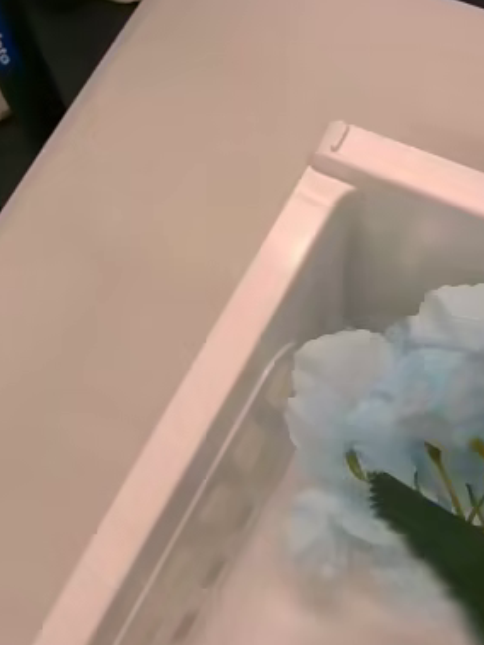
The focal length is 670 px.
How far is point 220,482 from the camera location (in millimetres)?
240

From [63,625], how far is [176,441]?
0.07m

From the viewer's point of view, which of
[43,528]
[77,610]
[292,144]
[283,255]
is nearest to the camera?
[77,610]

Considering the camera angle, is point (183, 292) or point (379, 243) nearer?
point (379, 243)

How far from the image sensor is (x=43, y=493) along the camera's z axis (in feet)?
1.10

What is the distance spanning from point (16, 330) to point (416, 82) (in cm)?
25.5

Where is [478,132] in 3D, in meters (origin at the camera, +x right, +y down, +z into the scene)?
(0.123, -0.099, 0.349)

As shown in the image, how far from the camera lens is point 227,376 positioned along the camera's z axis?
219 millimetres

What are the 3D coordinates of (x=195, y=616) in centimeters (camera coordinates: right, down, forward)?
(-2.0, 12.7, 28.1)

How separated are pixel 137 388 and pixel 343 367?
0.15 metres

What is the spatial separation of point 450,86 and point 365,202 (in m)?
0.17

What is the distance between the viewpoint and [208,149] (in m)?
0.38

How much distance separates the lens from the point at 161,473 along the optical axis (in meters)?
0.21

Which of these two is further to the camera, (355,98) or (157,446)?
(355,98)

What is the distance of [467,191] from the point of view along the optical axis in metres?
0.22

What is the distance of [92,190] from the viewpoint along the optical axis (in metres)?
0.39

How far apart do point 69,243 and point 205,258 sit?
0.262 ft

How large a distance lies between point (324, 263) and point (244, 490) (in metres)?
0.10

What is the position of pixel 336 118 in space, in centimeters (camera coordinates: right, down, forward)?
(5.2, -11.1, 37.2)

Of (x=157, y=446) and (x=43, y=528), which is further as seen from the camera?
(x=43, y=528)

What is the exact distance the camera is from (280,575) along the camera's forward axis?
11.39 inches

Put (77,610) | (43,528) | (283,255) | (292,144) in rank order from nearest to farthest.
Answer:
(77,610) → (283,255) → (43,528) → (292,144)

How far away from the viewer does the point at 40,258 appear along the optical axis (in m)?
0.38
